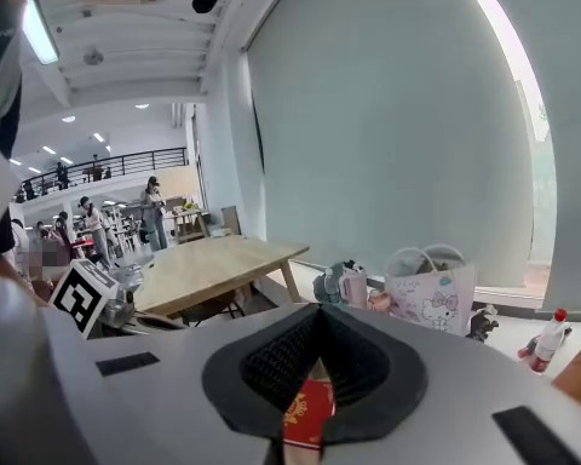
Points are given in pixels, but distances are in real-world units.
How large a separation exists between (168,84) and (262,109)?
1.79 meters

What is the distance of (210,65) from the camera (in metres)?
1.63

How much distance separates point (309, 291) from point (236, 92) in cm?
179.2

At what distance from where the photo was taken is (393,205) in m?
0.71

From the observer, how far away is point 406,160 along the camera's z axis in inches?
23.52

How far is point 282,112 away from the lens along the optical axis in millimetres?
1156

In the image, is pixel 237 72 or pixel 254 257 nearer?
pixel 254 257

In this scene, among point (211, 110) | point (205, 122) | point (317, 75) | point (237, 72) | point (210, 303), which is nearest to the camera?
point (317, 75)

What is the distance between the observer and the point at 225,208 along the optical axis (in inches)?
85.41

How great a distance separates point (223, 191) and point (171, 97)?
155.3 cm

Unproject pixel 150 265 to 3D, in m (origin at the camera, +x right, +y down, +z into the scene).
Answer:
(-0.882, 0.219, 1.041)

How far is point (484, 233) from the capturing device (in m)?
0.43

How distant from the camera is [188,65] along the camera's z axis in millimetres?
1695

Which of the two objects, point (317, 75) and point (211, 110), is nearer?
point (317, 75)

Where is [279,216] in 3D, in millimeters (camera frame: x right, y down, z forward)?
(-103, -142, 1611)

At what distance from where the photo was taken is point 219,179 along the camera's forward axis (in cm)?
217.5

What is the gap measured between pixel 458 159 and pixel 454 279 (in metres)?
0.42

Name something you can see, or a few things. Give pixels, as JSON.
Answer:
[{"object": "book", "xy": [308, 412]}]
